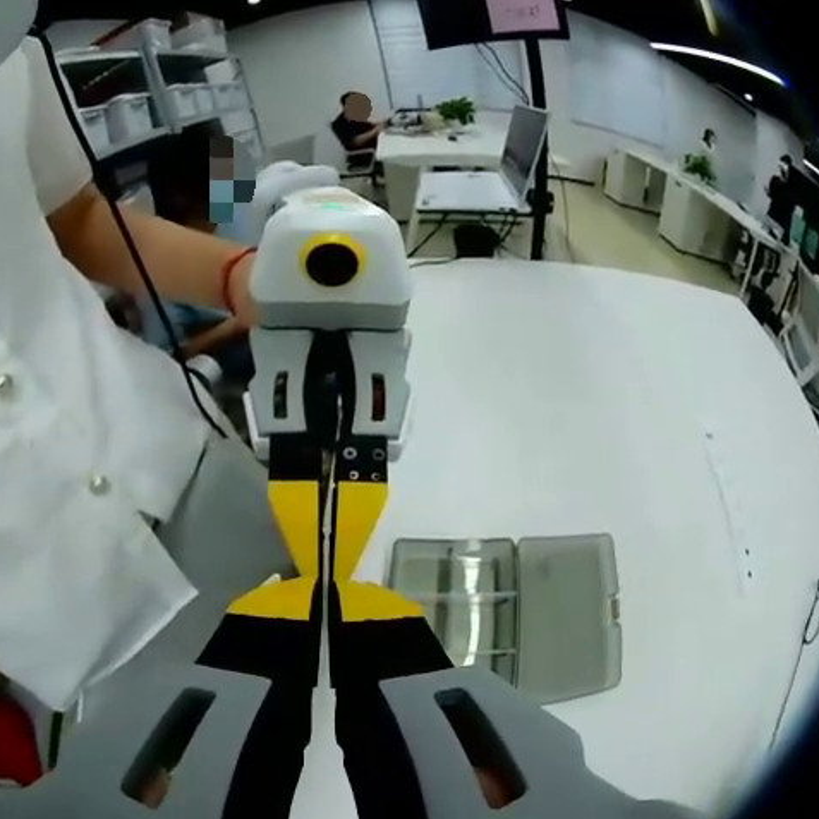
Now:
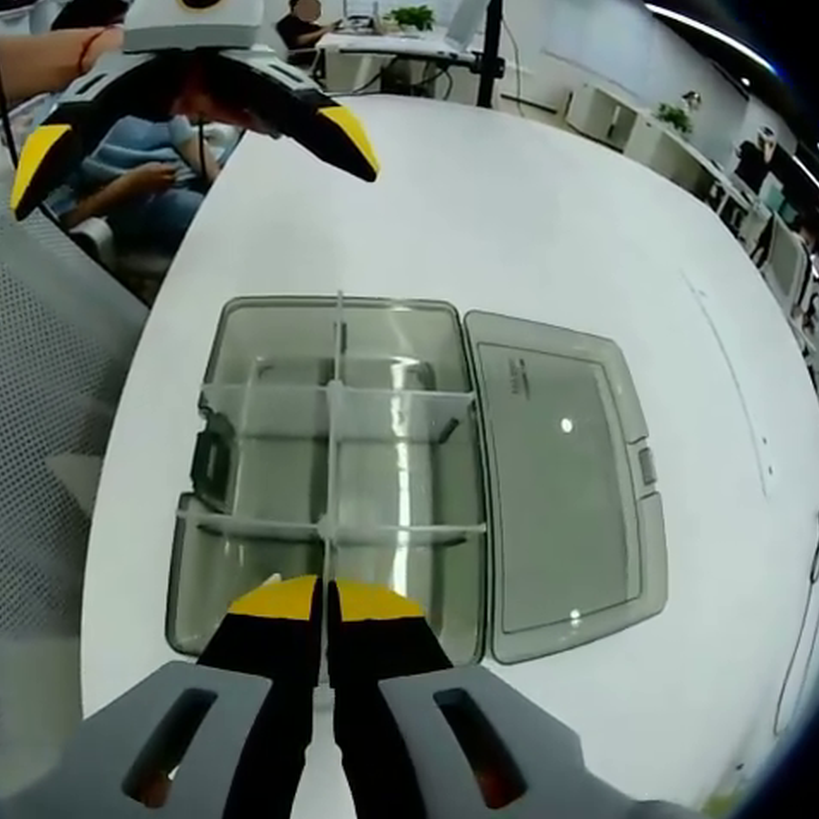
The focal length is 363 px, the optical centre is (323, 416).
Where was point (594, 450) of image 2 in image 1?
[587, 602]
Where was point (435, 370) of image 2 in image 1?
[499, 561]
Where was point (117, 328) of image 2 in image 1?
hidden
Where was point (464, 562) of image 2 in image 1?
[506, 664]
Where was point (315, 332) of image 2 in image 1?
[437, 549]
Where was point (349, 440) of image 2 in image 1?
[453, 605]
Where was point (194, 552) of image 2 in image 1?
hidden
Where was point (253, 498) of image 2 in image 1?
hidden
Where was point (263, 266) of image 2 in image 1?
[396, 486]
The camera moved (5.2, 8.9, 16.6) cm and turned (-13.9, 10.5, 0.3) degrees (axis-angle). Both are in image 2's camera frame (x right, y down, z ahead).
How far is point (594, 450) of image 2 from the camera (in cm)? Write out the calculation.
Match in image 1: (587, 602)
Lens distortion: too large to triangulate
Estimated depth ≈ 15.2 cm
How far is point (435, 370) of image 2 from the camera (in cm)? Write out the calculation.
Match in image 1: (499, 561)
Lens distortion: too large to triangulate
Estimated depth ≈ 18.7 cm
